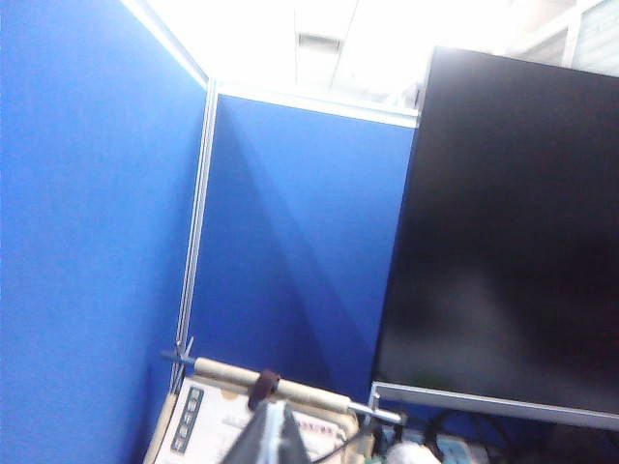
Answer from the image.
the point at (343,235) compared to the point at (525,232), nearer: the point at (525,232)
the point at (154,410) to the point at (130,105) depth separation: 189 millimetres
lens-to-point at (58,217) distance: 244 millimetres
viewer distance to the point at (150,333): 452 millimetres
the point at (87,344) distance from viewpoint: 306 millimetres
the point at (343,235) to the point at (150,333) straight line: 274 millimetres
